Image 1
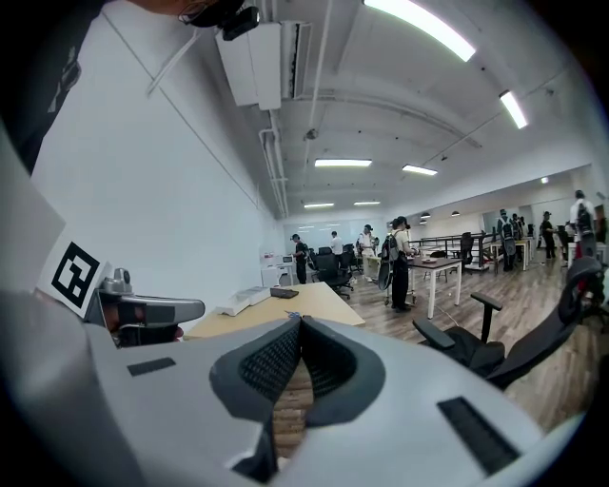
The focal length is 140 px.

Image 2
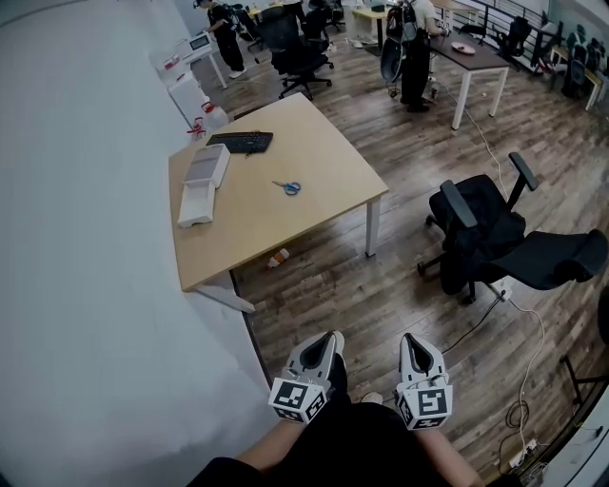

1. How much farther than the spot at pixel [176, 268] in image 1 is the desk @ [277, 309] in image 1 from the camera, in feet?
about 1.0 feet
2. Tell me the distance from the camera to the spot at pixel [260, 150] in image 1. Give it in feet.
about 9.1 feet
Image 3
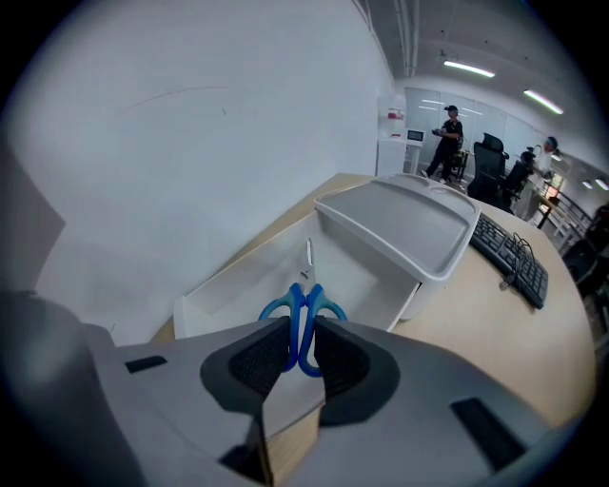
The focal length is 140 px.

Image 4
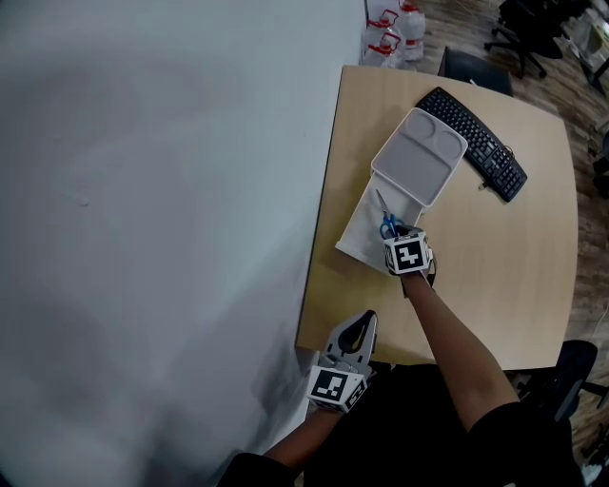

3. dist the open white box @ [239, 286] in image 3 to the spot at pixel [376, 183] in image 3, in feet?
about 1.0 feet
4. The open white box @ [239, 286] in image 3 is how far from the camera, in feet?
about 0.6 feet
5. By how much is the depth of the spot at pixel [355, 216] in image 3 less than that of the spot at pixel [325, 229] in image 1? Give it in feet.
17.4 feet
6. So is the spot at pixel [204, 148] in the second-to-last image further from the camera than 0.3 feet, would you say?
yes
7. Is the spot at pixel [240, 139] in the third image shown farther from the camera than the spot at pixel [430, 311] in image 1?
no
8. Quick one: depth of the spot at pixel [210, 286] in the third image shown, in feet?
about 0.5 feet
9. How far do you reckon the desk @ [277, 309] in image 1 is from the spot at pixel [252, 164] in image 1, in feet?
about 9.0 feet
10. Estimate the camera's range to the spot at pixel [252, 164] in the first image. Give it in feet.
about 8.3 feet
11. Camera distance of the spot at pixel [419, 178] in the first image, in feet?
about 14.0 feet
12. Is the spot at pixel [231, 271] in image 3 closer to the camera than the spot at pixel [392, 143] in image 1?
yes
